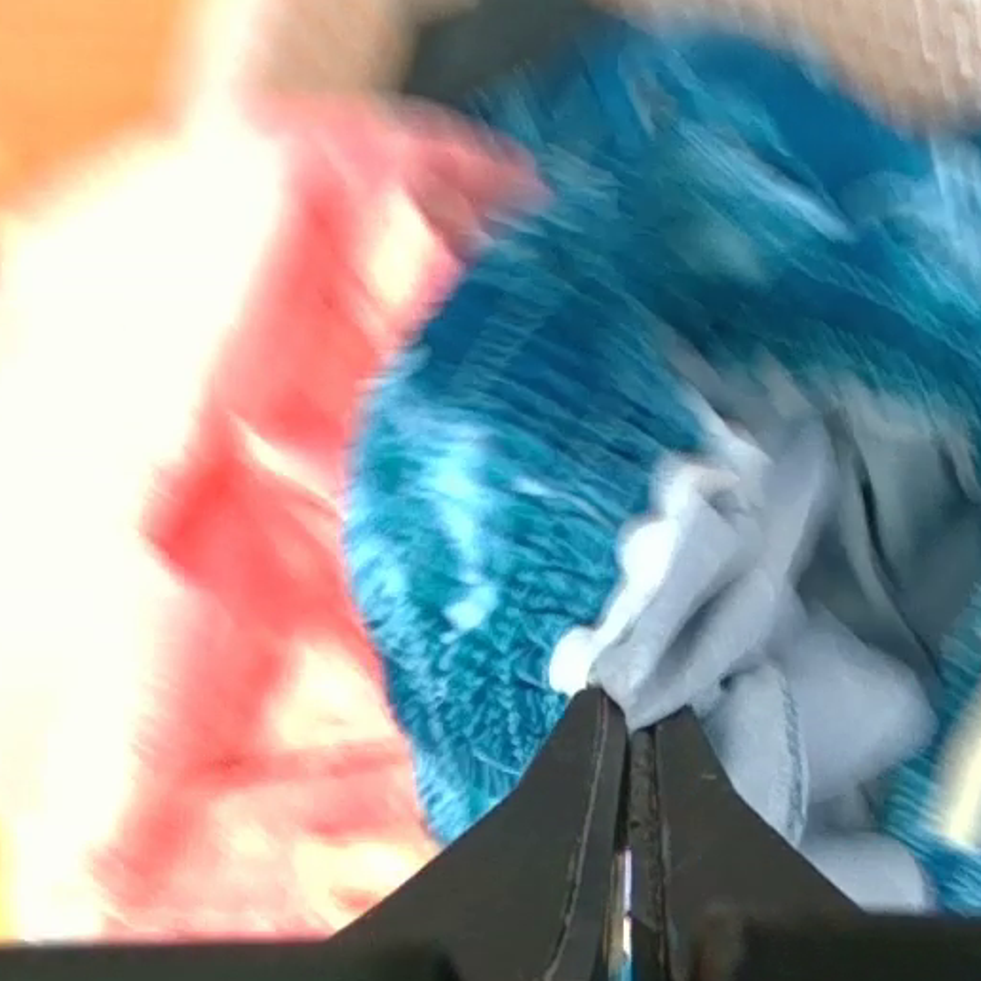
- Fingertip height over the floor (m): 0.30
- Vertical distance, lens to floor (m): 0.45
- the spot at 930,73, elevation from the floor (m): 0.09
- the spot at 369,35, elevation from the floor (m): 0.08
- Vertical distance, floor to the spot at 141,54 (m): 0.00
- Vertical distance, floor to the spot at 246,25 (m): 0.12
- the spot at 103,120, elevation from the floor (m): 0.00
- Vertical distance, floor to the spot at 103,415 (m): 0.13
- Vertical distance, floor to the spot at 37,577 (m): 0.12
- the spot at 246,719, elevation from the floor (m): 0.11
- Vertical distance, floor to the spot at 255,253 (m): 0.14
